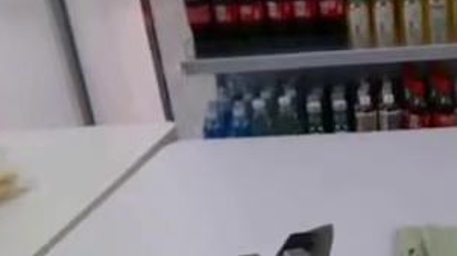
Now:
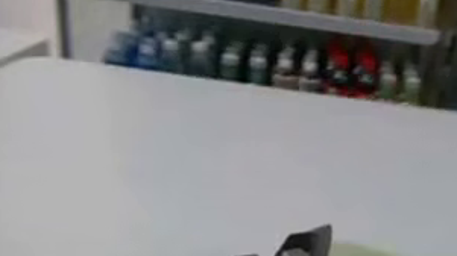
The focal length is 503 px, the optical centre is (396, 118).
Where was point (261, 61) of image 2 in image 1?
[342, 103]
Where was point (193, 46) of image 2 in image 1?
[279, 101]
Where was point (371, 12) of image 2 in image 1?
[437, 36]
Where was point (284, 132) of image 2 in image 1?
[405, 170]
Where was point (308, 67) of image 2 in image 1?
[387, 99]
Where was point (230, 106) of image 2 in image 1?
[349, 155]
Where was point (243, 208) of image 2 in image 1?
[395, 247]
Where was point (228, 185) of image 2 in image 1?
[374, 228]
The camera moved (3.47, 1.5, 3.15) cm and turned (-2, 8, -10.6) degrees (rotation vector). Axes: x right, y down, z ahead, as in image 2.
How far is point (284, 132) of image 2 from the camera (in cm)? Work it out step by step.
Same point in image 1: (405, 170)
Lens distortion: small
With the camera's turn undone = (405, 170) rotated by (2, -8, 10.6) degrees = (327, 147)
Parallax in x = 327 - 284 = 43 px
Pixels from centre = 327 - 396 = -69 px
Depth = (focal length * move right - pixels from centre * move ahead) / parallax = (503 * 3.47 - (-69) * 3.15) / 43 = (1745.41 - (-217.35)) / 43 = 1962.76 / 43 = 45.6 cm
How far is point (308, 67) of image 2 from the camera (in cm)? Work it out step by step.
Same point in image 1: (387, 99)
Lens distortion: small
With the camera's turn undone = (387, 99) rotated by (2, -8, 10.6) degrees = (322, 73)
Parallax in x = 322 - 308 = 14 px
Pixels from centre = 322 - 396 = -74 px
Depth = (focal length * move right - pixels from centre * move ahead) / parallax = (503 * 3.47 - (-74) * 3.15) / 14 = (1745.41 - (-233.1)) / 14 = 1978.51 / 14 = 141.3 cm
